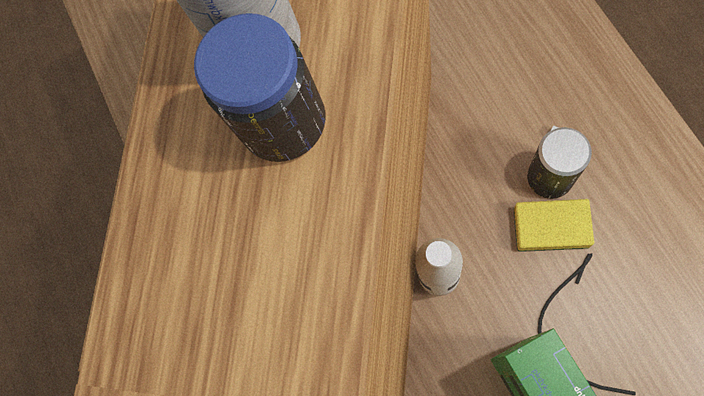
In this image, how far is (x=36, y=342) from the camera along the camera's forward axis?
161.6 centimetres

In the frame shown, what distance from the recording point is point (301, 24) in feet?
1.625

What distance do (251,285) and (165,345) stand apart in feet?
0.235

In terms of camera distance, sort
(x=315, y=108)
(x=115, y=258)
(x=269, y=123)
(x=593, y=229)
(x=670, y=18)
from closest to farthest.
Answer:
(x=269, y=123), (x=315, y=108), (x=115, y=258), (x=593, y=229), (x=670, y=18)

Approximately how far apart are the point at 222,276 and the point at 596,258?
0.627 metres

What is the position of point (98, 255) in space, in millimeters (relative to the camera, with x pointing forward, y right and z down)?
(1654, -651, 148)

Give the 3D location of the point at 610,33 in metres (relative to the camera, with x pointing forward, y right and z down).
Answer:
(0.986, 0.395, -0.252)

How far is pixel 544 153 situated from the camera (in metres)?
0.827

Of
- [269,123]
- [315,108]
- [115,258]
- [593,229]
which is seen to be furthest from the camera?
[593,229]

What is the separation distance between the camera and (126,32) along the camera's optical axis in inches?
43.44

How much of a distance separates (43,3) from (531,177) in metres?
1.602

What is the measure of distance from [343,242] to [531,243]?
51.1 cm

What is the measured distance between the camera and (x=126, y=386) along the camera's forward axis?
441 millimetres

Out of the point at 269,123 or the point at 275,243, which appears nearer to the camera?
the point at 269,123

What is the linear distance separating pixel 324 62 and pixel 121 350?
25.3cm

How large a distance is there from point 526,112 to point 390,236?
1.744 ft

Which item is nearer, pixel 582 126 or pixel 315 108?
pixel 315 108

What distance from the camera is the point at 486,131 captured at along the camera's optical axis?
3.190ft

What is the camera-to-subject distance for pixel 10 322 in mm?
1639

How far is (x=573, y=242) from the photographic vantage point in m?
0.882

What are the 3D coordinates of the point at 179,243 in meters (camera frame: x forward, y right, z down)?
(0.463, -0.124, 0.032)

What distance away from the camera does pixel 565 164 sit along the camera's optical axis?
32.28 inches
